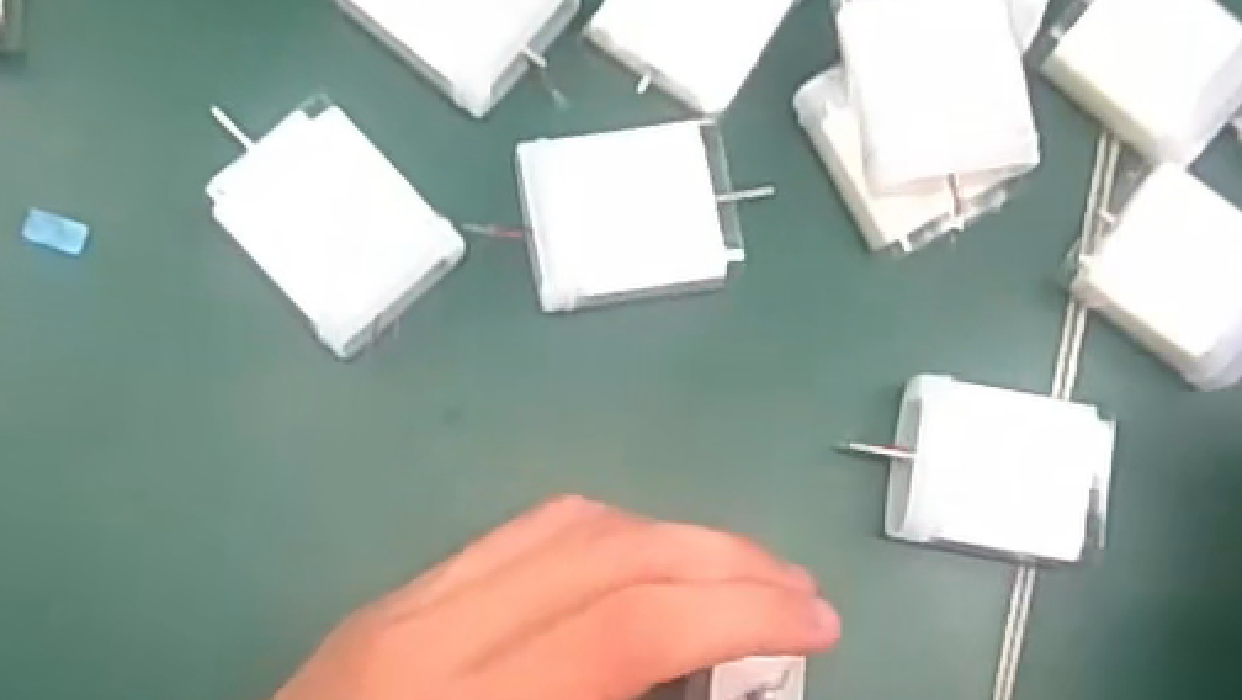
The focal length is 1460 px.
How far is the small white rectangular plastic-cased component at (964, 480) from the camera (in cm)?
36.6
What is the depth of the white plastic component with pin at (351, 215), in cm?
35.6
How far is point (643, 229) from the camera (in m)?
0.36
